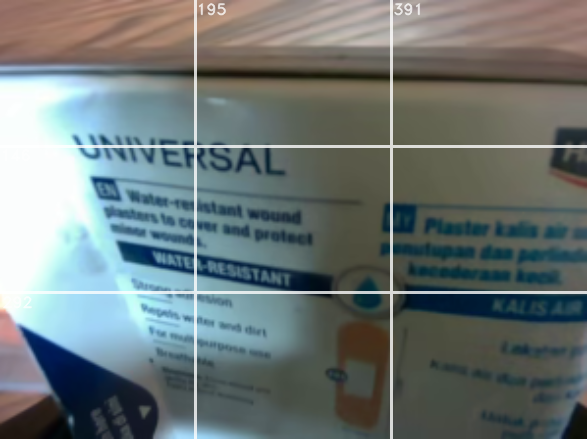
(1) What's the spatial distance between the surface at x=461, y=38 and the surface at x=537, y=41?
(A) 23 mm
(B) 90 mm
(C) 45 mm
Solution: (C)
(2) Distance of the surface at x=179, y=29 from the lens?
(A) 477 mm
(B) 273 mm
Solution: (B)
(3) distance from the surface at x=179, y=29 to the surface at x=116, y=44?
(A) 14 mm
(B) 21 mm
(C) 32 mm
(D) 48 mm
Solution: (D)
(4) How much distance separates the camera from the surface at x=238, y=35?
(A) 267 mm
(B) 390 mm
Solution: (A)
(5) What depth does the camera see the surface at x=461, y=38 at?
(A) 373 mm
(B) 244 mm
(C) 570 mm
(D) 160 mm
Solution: (B)
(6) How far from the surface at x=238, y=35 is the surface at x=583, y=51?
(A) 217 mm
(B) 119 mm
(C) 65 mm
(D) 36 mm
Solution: (A)
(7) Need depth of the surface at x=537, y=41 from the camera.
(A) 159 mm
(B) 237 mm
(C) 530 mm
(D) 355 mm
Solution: (B)
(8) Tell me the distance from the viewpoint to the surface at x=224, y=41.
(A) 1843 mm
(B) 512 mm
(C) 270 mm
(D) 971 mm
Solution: (C)
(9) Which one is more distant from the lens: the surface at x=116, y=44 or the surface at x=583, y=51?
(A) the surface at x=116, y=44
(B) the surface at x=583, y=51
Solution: (A)
